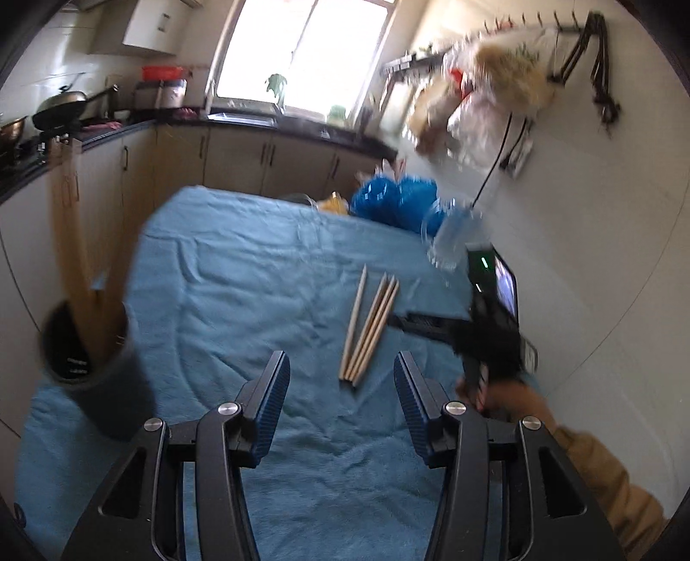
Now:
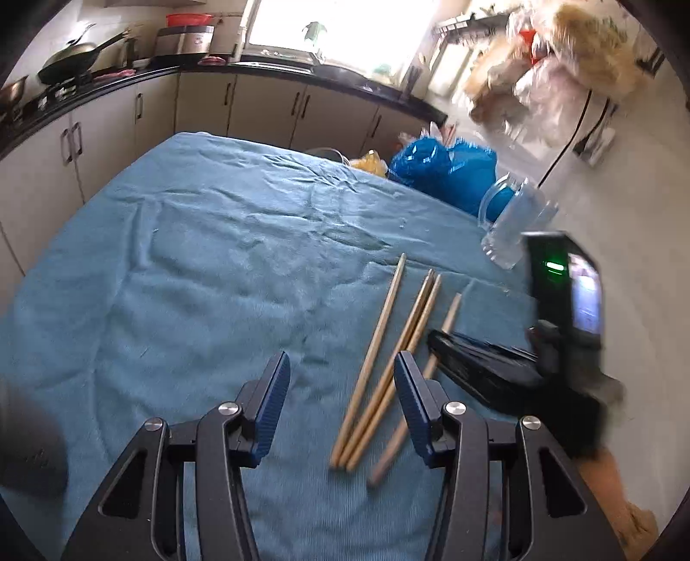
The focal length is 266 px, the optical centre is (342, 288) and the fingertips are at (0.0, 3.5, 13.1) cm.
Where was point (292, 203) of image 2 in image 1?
[286, 239]
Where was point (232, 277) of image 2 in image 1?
[260, 286]
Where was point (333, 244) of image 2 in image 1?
[318, 262]
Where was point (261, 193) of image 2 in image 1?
[264, 233]
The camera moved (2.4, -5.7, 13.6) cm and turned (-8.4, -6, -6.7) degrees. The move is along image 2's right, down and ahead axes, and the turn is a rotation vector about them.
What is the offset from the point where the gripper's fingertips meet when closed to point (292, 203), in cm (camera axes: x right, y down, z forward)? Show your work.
Same point in image 1: (286, 239)
Lens distortion: small
Corrected for the turn = (286, 239) rotated by (8.4, 6, 6.7) degrees = (321, 194)
Parallax in x = 321 − 292 = 29 px
Pixels from centre = 321 − 342 = -21 px
Depth = (focal length × move right − pixels from centre × move ahead) / parallax = (266 × 2.4 − (-21) × 13.6) / 29 = (638.4 − (-285.6)) / 29 = 924 / 29 = 31.9 cm
Right of the camera ≈ -6.3 cm
Down from the camera ≈ -10.7 cm
Offset = (right, down, depth) − fingertips = (-6.3, -10.7, 31.9) − (0.0, 3.5, 13.1) = (-6.3, -14.2, 18.8) cm
Between the fingers? no
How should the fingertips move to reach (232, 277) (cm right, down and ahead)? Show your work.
Same point in image 1: (260, 286)
Lens distortion: small
Corrected for the turn = (260, 286) rotated by (8.4, 6, 6.7) degrees = (292, 239)
Parallax in x = 292 − 232 = 60 px
Pixels from centre = 292 − 342 = -50 px
Depth = (focal length × move right − pixels from centre × move ahead) / parallax = (266 × 2.4 − (-50) × 13.6) / 60 = (638.4 − (-680)) / 60 = 1318.4 / 60 = 22.0 cm
Right of the camera ≈ -9.8 cm
Down from the camera ≈ -1.0 cm
Offset = (right, down, depth) − fingertips = (-9.8, -1.0, 22.0) − (0.0, 3.5, 13.1) = (-9.8, -4.5, 8.9) cm
Between the fingers? no
